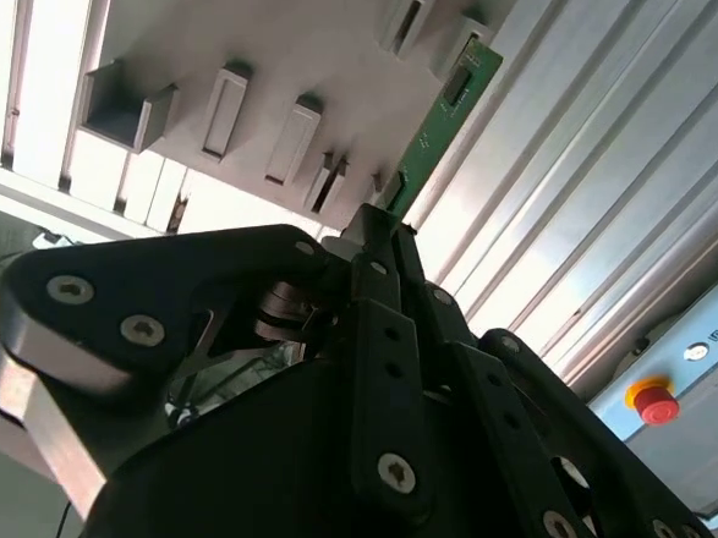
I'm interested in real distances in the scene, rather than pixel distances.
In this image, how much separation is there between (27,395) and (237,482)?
3.7 cm

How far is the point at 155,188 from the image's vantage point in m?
0.343

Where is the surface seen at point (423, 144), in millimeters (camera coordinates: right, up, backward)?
(22, 42, -163)

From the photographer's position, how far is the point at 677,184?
33.7 cm

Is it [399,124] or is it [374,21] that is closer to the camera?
[374,21]

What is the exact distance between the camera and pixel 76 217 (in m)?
0.357

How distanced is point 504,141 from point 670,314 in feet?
0.697

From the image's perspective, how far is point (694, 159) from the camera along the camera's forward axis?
32.7cm

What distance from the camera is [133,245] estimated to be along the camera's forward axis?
3.49 inches

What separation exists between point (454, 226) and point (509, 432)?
28.4 cm

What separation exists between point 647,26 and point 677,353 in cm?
23.7

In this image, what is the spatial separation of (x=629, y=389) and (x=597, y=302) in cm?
7.3

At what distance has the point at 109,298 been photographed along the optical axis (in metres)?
0.076

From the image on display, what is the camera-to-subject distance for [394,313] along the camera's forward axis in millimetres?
103

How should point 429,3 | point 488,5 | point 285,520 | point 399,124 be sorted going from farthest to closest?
point 399,124, point 488,5, point 429,3, point 285,520

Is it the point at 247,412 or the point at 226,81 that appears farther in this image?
the point at 226,81

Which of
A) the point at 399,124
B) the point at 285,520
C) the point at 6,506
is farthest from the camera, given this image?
the point at 6,506

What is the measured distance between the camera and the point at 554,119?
31.4 cm

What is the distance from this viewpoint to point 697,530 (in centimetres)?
8.9

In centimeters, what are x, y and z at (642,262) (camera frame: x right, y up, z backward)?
(21.7, 0.5, -37.2)

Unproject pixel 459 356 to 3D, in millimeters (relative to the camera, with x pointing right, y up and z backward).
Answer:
(21, -18, -101)

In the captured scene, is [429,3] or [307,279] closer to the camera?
[307,279]

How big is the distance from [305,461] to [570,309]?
0.374 m
